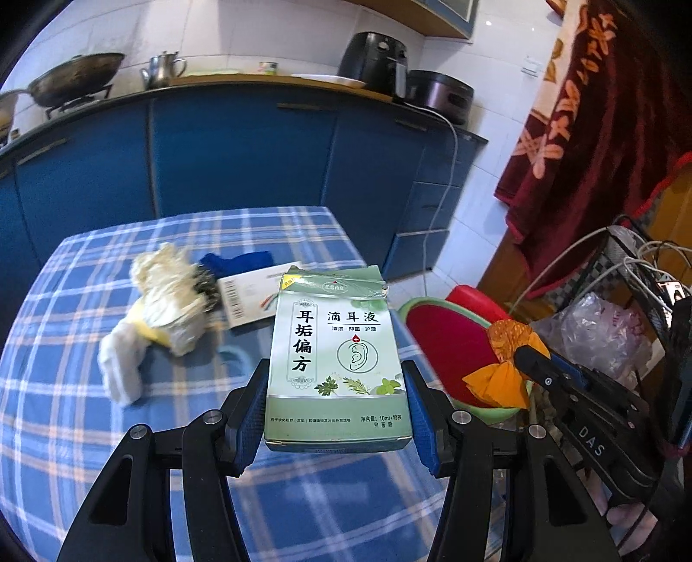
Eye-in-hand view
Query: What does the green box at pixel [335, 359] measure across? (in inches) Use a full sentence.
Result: The green box at pixel [335, 359] measures 2.2 in across.
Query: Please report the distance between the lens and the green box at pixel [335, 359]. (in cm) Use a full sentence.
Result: In camera coordinates, the green box at pixel [335, 359] has a depth of 11.0 cm.
